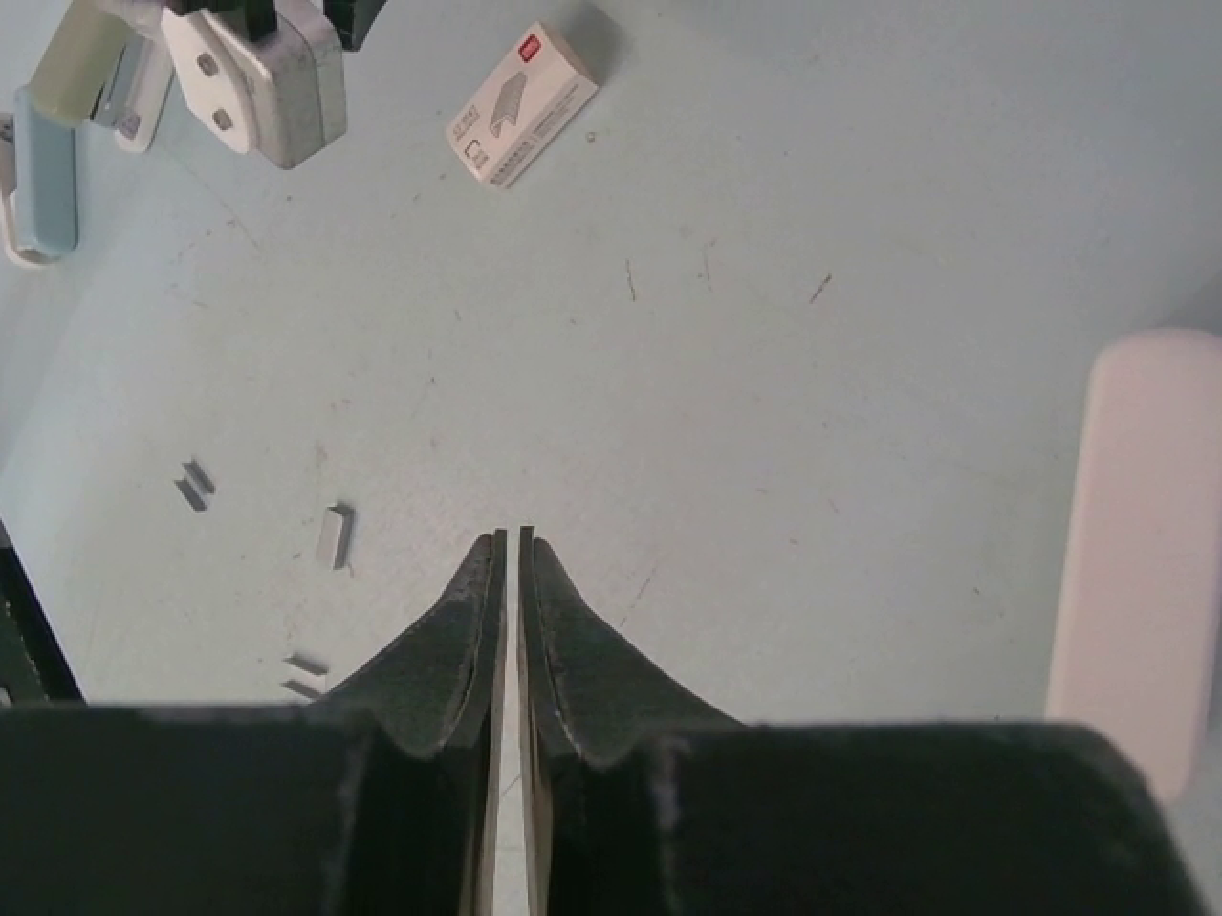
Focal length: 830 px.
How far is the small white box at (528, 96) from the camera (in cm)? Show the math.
Real size ≈ 5.6 cm
Edges: (465, 165), (572, 50)
Size in pixels = √((572 - 465)² + (165 - 50)²) = 157 px
Depth = focal length × real size / size in pixels = 830 × 5.6 / 157 = 29.6 cm
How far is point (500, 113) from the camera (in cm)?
30.4
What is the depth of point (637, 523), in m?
0.30
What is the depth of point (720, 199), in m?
0.28
